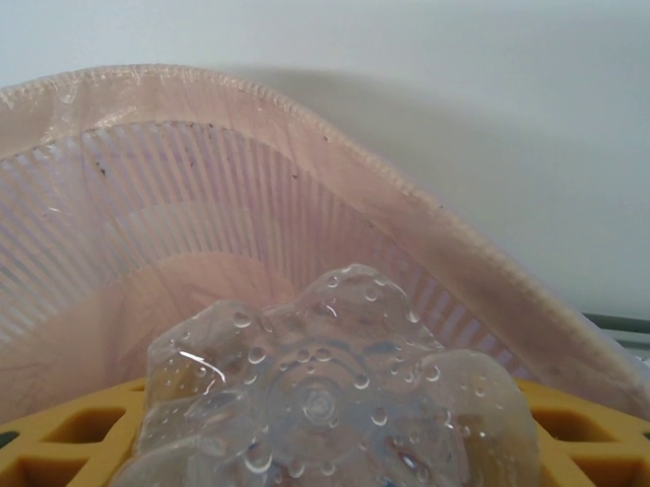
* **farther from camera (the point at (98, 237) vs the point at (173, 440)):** the point at (98, 237)
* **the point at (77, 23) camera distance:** 22 cm
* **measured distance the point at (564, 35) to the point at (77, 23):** 25 cm
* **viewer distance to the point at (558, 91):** 21 cm
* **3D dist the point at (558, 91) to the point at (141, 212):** 22 cm
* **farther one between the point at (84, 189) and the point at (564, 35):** the point at (564, 35)
